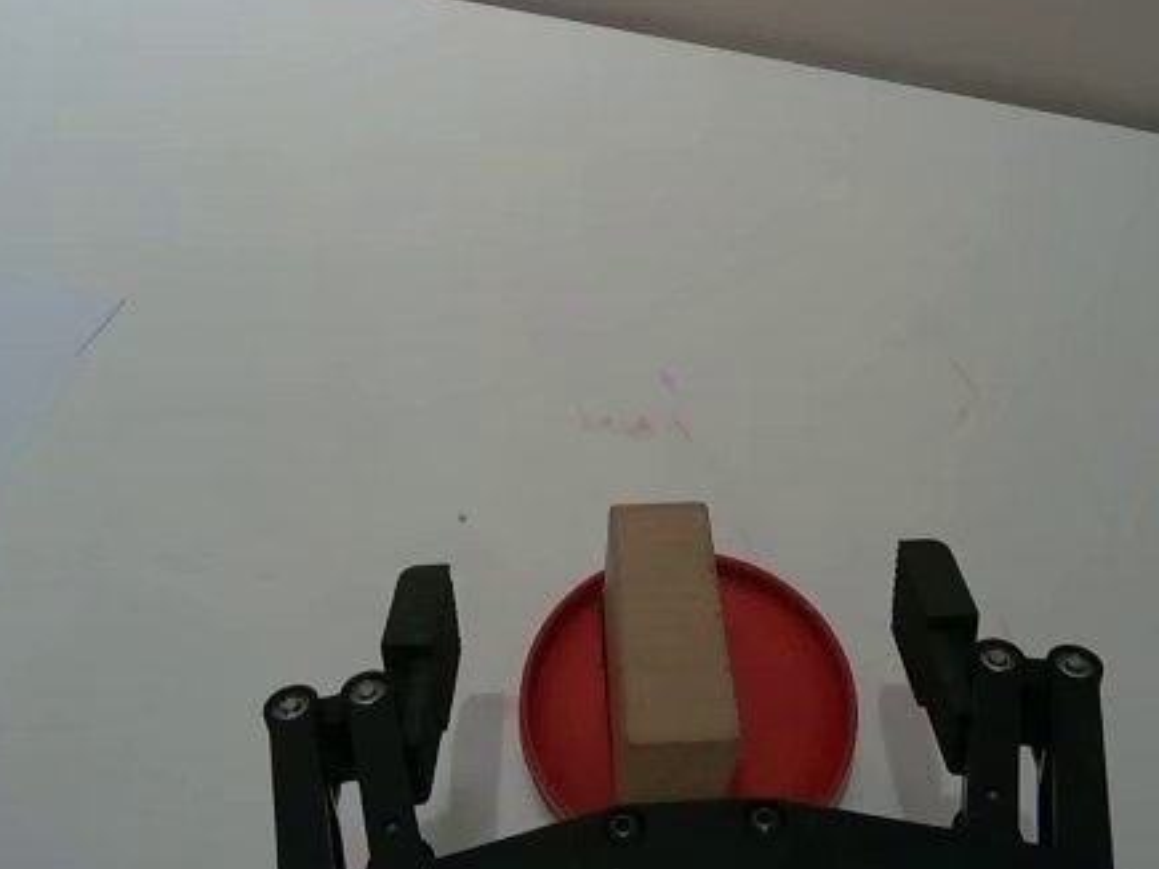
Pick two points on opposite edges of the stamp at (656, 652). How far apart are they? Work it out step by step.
Actual size ≈ 2.1 cm
Edges: (609, 655), (729, 648)
Size in the image = √((729 - 609)² + (655 - 648)²) = 120 px
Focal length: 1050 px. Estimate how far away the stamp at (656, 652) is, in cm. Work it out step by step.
Distance = focal length × actual size / size in the image = 1050 × 2.1 / 120 = 18.4 cm
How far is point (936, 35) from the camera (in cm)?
38.6
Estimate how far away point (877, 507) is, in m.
0.263
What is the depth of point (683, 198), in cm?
33.6
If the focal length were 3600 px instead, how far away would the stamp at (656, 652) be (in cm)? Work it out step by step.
Distance = focal length × actual size / size in the image = 3600 × 2.1 / 120 = 63.0 cm
